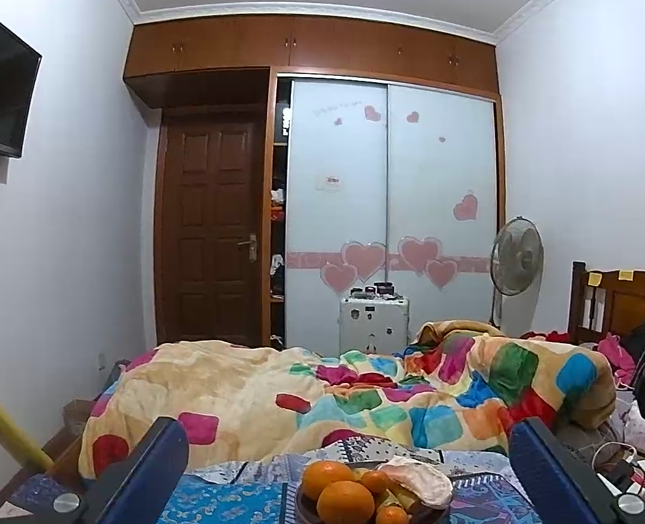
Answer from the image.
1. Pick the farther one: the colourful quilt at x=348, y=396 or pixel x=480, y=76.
pixel x=480, y=76
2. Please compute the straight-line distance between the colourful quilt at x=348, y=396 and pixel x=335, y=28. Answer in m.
2.32
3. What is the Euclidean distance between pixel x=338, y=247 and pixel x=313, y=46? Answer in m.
1.34
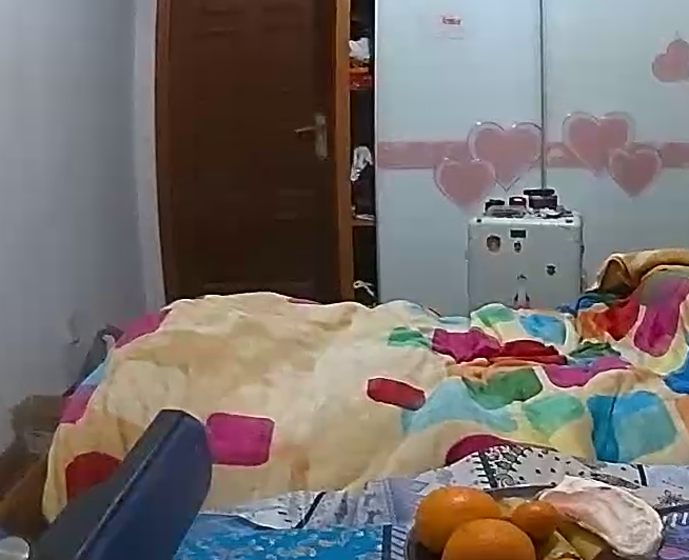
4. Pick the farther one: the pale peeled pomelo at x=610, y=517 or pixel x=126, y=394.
pixel x=126, y=394
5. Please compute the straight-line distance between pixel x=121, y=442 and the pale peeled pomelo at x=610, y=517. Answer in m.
0.65
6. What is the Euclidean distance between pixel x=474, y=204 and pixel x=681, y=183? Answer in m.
0.82
